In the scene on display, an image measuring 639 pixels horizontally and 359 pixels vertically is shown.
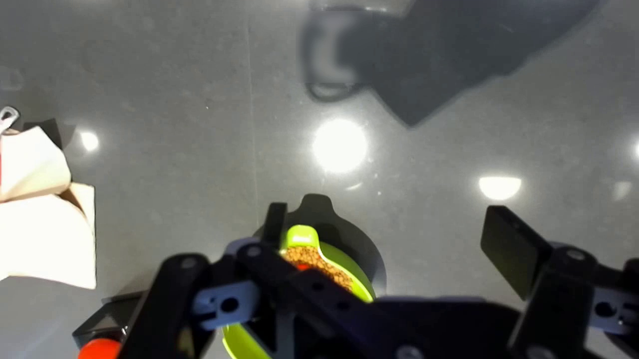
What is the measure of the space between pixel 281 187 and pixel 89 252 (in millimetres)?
297

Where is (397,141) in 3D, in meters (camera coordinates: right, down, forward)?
(0.089, -0.044, 0.420)

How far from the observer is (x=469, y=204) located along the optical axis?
1.409 feet

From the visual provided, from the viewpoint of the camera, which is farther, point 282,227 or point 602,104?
point 602,104

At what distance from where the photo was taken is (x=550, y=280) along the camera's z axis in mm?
95

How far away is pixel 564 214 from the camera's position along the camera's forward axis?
1.372ft

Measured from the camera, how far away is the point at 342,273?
1.461 ft

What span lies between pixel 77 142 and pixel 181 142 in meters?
0.142

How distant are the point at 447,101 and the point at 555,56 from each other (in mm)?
113

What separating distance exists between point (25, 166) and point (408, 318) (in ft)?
1.817

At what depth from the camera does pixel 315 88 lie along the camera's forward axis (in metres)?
0.414

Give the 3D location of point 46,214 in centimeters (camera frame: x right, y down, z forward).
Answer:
(-35.9, 4.5, 48.1)

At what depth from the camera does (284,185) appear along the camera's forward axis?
0.452 meters

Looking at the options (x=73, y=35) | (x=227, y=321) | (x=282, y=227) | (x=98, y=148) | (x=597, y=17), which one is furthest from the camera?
(x=98, y=148)

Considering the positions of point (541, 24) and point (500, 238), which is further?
point (541, 24)

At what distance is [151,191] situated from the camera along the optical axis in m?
0.478

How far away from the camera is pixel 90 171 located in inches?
18.93

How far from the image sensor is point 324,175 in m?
0.442

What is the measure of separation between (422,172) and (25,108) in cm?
50.3

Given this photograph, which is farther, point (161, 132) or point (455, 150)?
point (161, 132)

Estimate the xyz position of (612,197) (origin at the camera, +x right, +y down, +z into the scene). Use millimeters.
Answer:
(324, 19, 407)

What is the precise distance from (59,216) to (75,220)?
1.9cm

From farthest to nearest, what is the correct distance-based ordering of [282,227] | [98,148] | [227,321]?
[98,148] → [282,227] → [227,321]
